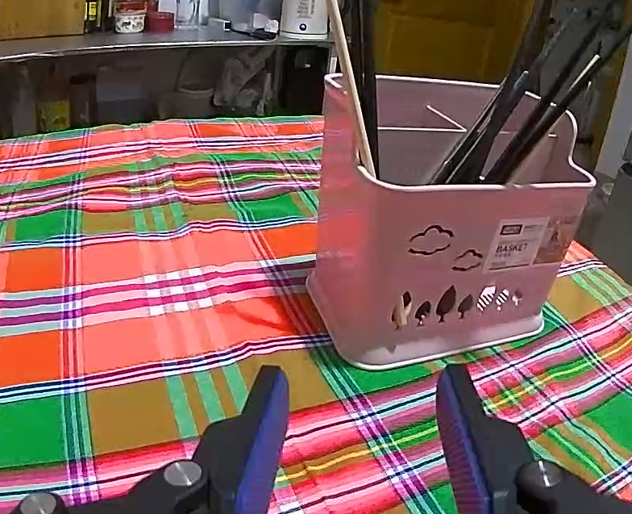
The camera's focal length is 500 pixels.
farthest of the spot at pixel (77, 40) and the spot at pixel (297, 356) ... the spot at pixel (77, 40)
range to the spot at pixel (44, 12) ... 125 centimetres
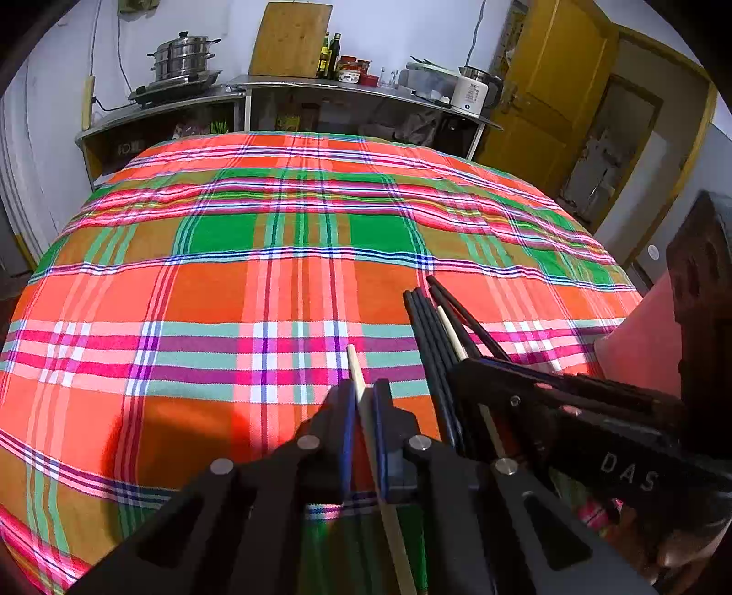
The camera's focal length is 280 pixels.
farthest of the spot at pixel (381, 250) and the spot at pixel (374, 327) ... the spot at pixel (381, 250)
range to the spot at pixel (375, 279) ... 17 centimetres
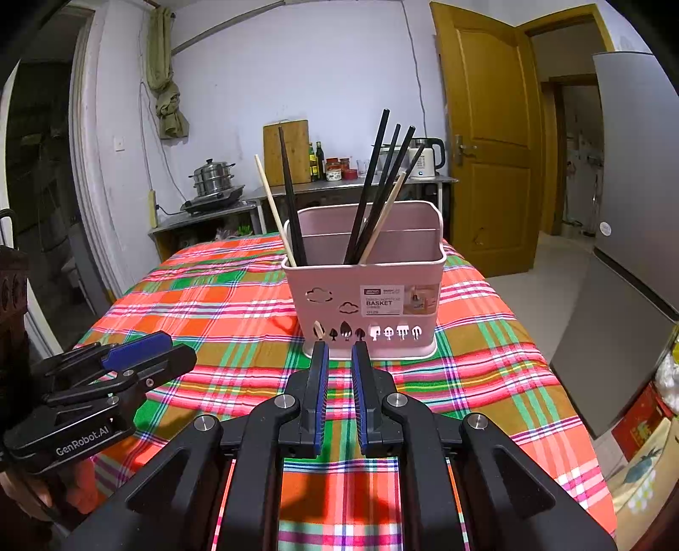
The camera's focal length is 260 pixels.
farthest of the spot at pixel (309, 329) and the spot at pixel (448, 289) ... the spot at pixel (448, 289)
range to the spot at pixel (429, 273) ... 21 centimetres
